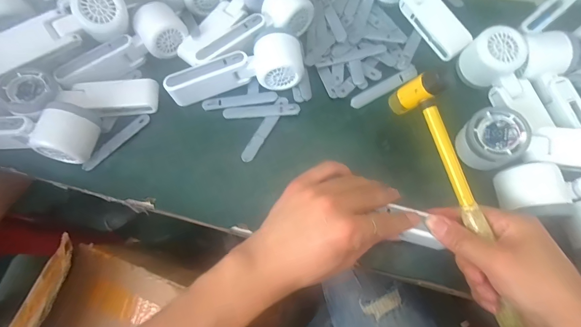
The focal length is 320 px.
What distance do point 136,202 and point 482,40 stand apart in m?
0.435

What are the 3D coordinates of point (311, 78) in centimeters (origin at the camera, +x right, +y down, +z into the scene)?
(2.7, -11.0, 41.3)

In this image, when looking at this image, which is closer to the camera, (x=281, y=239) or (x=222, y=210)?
(x=281, y=239)

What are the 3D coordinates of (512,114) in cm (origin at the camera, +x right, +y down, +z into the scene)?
(22.6, -5.0, 32.7)

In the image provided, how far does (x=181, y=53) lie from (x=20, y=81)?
0.183 metres

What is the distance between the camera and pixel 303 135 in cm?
39.4

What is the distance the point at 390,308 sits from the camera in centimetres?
40.3

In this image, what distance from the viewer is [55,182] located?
0.373m

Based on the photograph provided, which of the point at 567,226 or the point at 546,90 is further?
the point at 546,90

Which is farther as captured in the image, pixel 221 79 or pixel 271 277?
pixel 221 79

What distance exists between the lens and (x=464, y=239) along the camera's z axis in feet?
0.913

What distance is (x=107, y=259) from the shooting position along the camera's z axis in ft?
1.779

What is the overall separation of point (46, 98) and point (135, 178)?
134 mm

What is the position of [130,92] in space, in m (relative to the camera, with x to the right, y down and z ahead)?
(-0.196, -0.087, 0.391)

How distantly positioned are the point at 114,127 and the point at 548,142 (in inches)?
19.29

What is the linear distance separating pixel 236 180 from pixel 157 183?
0.093m

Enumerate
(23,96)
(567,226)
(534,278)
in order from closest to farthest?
1. (534,278)
2. (567,226)
3. (23,96)

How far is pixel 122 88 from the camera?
39.2cm

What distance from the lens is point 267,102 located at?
1.316 feet

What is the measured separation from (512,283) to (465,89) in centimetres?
25.2

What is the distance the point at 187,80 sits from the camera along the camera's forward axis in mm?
377

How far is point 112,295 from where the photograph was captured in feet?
1.784

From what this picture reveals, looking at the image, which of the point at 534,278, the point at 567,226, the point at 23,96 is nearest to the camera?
the point at 534,278
